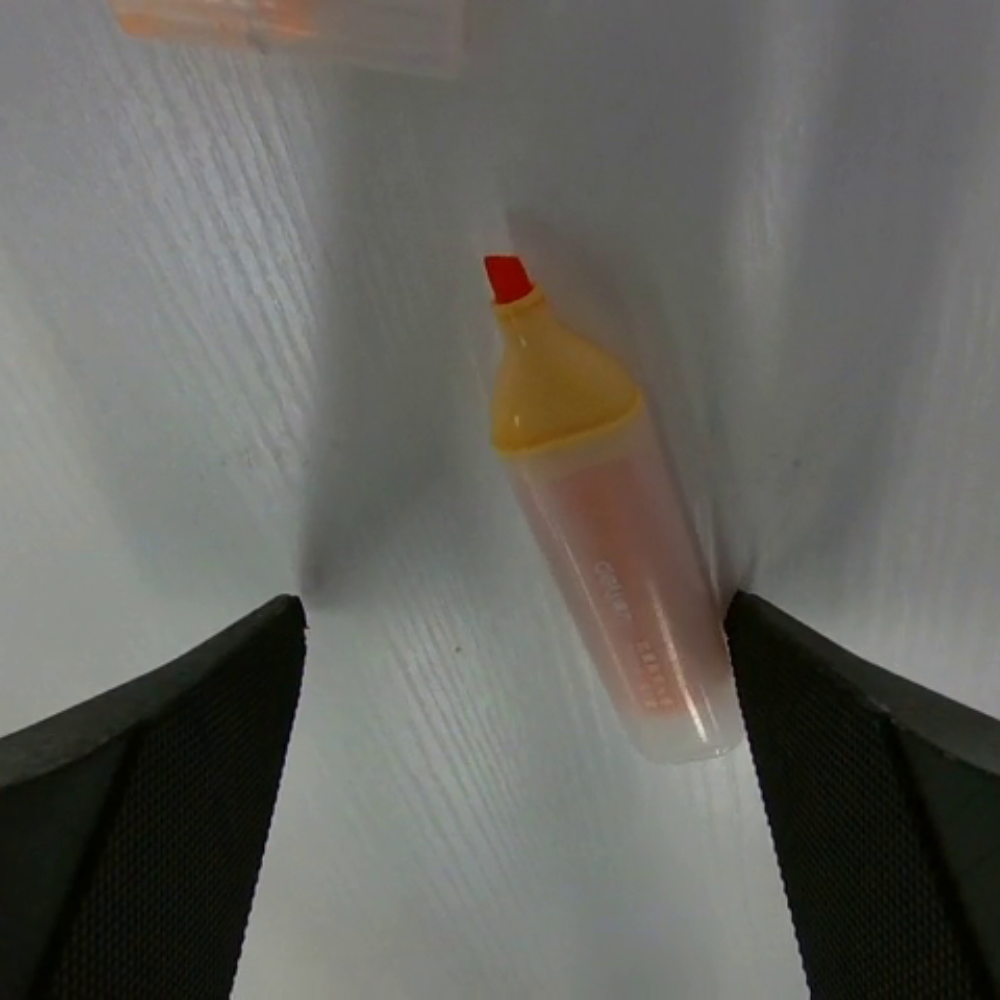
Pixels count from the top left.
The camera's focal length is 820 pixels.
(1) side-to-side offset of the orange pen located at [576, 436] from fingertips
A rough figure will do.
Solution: Just about 0.01 m right.
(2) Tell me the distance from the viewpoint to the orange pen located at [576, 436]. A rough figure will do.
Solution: 0.12 m or so.
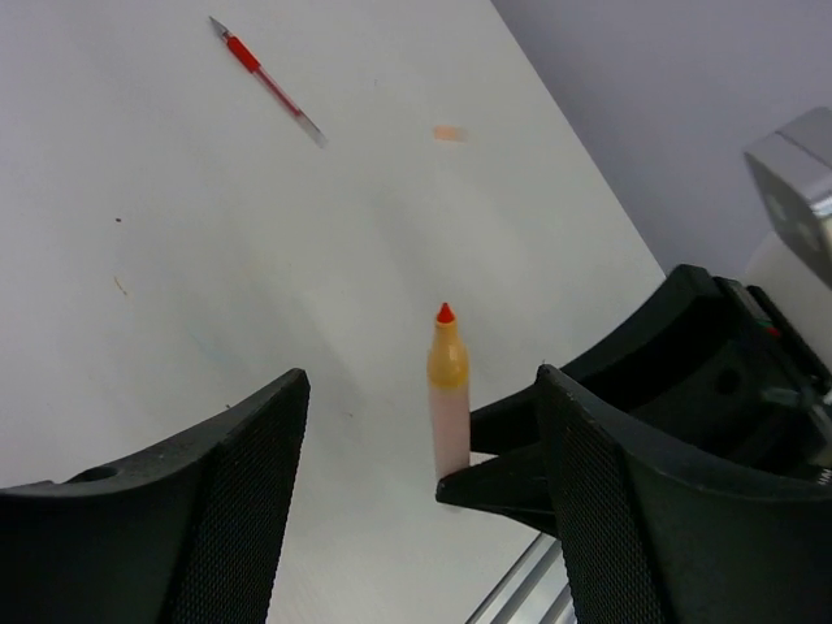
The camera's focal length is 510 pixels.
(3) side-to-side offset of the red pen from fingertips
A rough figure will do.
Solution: Just about 0.14 m left.
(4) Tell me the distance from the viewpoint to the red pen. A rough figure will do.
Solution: 0.42 m or so.
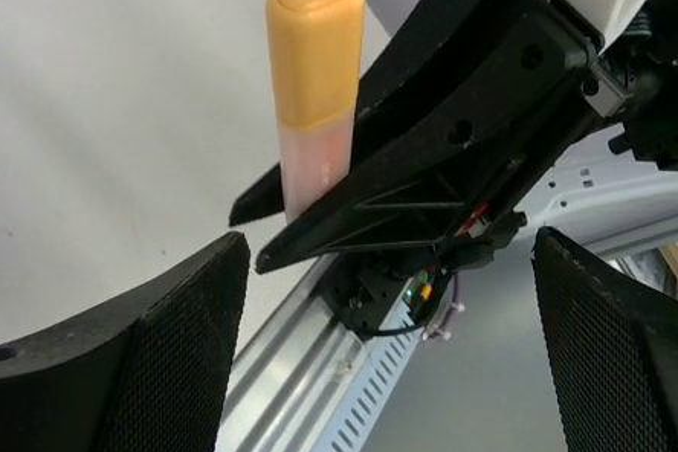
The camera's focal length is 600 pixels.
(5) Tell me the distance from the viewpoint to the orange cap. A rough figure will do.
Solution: 0.13 m or so.
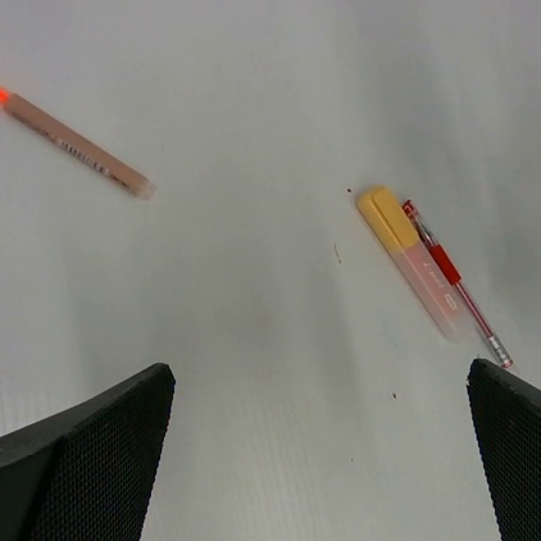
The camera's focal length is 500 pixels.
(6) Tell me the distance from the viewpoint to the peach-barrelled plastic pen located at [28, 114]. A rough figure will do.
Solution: 0.26 m or so.
